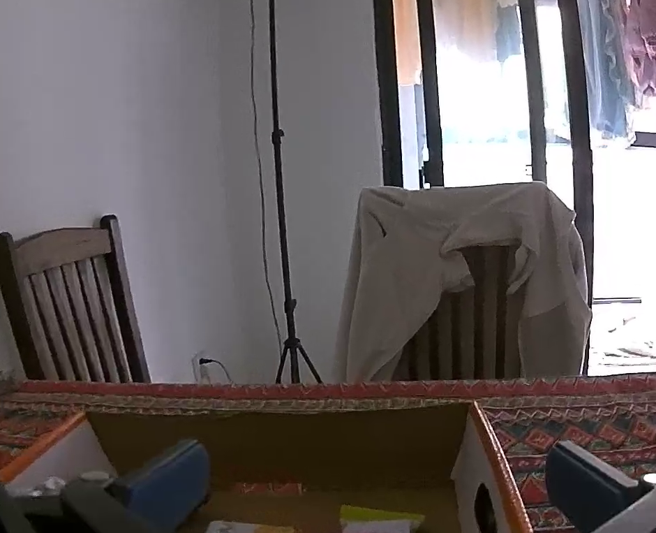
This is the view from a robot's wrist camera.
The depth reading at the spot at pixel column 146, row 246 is 1.37 m.
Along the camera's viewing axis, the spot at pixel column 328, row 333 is 1.89 m out.
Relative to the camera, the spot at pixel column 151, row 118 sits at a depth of 1.40 m.
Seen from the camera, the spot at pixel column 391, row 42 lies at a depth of 1.86 m.
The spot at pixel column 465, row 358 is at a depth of 1.12 m.
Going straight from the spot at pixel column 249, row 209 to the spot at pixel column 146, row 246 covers 0.59 m.
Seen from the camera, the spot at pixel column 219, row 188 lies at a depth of 1.86 m.
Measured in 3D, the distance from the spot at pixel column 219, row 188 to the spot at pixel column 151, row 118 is 0.50 m.
